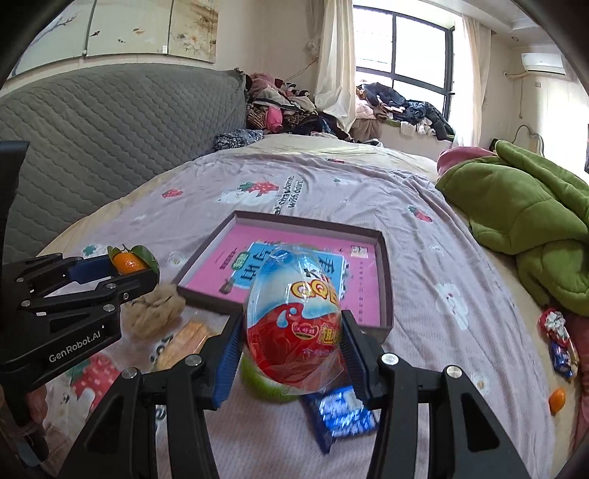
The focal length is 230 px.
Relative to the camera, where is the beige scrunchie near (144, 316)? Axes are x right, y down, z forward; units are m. (-0.177, 0.070, 0.221)
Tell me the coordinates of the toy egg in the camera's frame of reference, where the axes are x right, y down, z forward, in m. (0.000, 0.024, 0.092)
